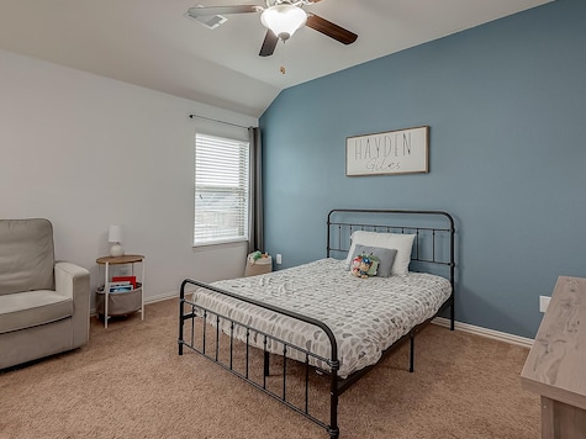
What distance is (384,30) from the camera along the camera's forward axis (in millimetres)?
3193

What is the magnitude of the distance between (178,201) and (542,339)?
3.81 m

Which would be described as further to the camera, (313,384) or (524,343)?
(524,343)

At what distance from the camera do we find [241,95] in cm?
450

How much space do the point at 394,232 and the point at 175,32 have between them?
2966 mm

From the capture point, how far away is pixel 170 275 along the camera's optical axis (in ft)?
13.7

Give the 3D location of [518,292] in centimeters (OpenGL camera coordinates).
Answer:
(190, -61, -311)

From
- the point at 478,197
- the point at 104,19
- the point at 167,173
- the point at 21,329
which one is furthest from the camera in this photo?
the point at 167,173

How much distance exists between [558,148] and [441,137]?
0.91 m

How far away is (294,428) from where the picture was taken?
1922mm

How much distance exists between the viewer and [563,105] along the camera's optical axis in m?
2.85

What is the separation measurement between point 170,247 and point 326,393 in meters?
2.67

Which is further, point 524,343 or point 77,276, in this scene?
point 524,343

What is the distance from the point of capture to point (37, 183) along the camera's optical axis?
10.1ft

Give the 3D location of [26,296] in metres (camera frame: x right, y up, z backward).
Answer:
(-2.05, -0.59, -2.57)

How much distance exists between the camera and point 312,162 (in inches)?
178

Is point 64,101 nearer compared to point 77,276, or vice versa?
point 77,276

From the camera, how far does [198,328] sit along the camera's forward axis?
130 inches

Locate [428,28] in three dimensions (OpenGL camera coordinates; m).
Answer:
(1.24, 1.76, -3.21)

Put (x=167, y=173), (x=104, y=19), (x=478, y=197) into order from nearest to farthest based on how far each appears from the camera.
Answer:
(x=104, y=19) < (x=478, y=197) < (x=167, y=173)

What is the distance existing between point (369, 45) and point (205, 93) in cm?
200

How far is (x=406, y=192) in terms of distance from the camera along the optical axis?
371 cm

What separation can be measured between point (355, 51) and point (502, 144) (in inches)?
66.6
